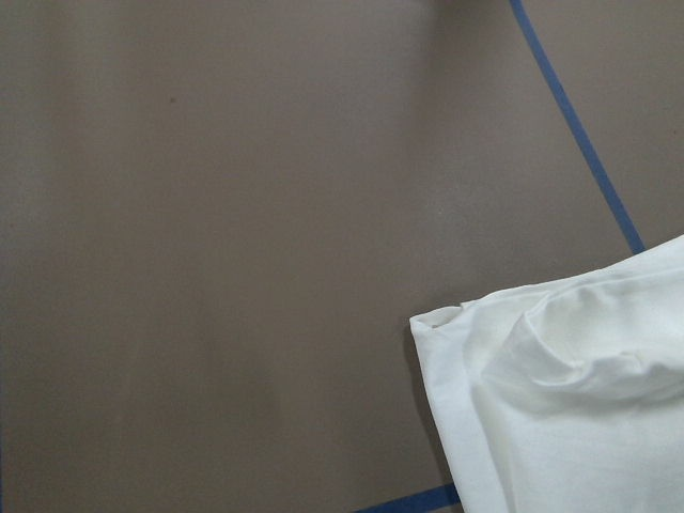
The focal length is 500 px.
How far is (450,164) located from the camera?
1.124 feet

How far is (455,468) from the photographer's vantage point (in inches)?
10.48

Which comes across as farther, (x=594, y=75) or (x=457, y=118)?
(x=594, y=75)

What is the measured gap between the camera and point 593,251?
0.325 m

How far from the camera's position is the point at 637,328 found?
0.305 m

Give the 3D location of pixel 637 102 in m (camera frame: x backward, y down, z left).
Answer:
(-0.374, -0.119, -0.223)

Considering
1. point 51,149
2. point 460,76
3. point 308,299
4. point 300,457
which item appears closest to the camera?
point 300,457

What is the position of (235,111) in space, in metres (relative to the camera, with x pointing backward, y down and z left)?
(-0.347, -0.103, 0.075)

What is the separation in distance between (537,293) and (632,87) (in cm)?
19.6

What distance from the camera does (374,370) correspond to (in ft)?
0.941

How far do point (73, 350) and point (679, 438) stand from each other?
347 mm

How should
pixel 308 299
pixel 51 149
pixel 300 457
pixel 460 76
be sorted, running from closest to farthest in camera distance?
pixel 300 457, pixel 308 299, pixel 51 149, pixel 460 76

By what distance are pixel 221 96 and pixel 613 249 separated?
0.940 feet

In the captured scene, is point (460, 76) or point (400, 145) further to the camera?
point (460, 76)

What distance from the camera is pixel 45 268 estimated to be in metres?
0.297

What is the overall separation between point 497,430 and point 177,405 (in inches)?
6.96

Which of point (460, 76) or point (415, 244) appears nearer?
point (415, 244)

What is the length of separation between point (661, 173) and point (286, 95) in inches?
10.69

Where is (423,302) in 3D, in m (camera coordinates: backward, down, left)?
(-0.304, 0.027, -0.050)

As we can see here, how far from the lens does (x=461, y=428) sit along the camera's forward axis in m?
0.275

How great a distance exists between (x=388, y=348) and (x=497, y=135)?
6.91 inches

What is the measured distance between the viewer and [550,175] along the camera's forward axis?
345 millimetres

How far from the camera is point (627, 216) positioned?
0.337m
